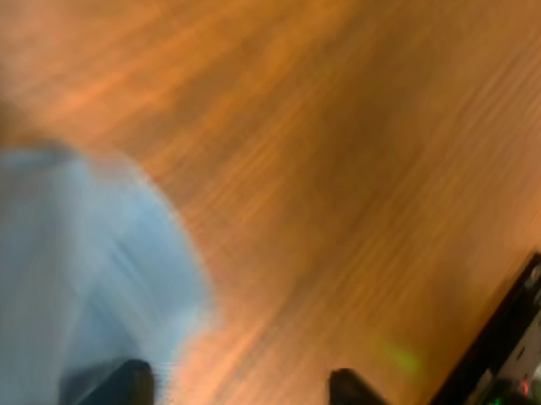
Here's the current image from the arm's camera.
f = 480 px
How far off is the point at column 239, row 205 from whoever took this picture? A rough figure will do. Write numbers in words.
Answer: Nineteen centimetres.
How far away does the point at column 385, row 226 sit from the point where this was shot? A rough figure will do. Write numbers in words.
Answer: Twenty-six centimetres.
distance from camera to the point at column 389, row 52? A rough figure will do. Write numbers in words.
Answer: Twenty-three centimetres.
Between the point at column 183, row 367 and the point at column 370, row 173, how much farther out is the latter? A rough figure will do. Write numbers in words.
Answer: Five centimetres.
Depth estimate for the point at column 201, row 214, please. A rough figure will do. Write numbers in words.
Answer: Eighteen centimetres.
